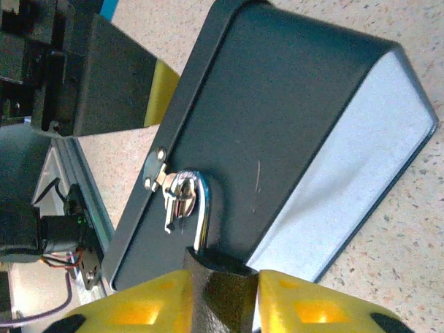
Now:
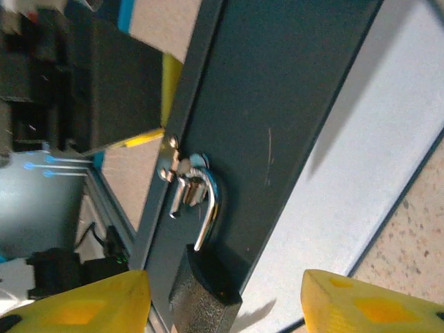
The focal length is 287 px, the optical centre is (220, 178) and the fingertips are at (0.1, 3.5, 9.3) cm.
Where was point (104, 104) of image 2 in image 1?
[92, 98]
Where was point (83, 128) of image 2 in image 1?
[68, 113]
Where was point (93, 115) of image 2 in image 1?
[81, 104]
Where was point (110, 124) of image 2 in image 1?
[96, 117]
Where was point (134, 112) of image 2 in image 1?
[122, 111]
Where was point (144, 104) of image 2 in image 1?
[133, 105]
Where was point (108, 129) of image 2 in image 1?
[94, 121]
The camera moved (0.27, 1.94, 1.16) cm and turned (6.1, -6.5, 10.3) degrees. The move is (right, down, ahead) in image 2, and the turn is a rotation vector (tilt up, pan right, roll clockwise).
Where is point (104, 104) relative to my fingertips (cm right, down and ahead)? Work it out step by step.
Same point in image 1: (92, 98)
Lens distortion: small
Corrected for the turn = (92, 98) rotated by (-6.1, 6.5, -10.3) degrees = (123, 152)
Parallax in y = 152 - 104 = 48 px
Pixels from centre = 152 - 178 = -26 px
Depth = (focal length * move down - pixels from centre * move ahead) / parallax = (287 * 1.94 - (-26) * 1.16) / 48 = (556.78 - (-30.16)) / 48 = 586.94 / 48 = 12.2 cm
Right of the camera = (x - centre x) * depth / focal length = (104 - 220) * 12.2 / 287 = -4.9 cm
Down from the camera = (y - centre y) * depth / focal length = (104 - 178) * 12.2 / 287 = -3.1 cm
From the fingertips = (right, down, depth) - fingertips = (-4.9, -3.1, 12.2) - (0.1, 3.5, 9.3) = (-5.0, -6.6, 2.9) cm
Between the fingers? no
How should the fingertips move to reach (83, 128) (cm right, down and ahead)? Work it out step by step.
Same point in image 1: (68, 113)
Lens distortion: small
Corrected for the turn = (68, 113) rotated by (-6.1, 6.5, -10.3) degrees = (103, 170)
Parallax in y = 170 - 128 = 42 px
Pixels from centre = 170 - 178 = -8 px
Depth = (focal length * move down - pixels from centre * move ahead) / parallax = (287 * 1.94 - (-8) * 1.16) / 42 = (556.78 - (-9.28)) / 42 = 566.06 / 42 = 13.5 cm
Right of the camera = (x - centre x) * depth / focal length = (83 - 220) * 13.5 / 287 = -6.4 cm
Down from the camera = (y - centre y) * depth / focal length = (128 - 178) * 13.5 / 287 = -2.4 cm
From the fingertips = (right, down, depth) - fingertips = (-6.4, -2.4, 13.5) - (0.1, 3.5, 9.3) = (-6.5, -5.9, 4.2) cm
Between the fingers? no
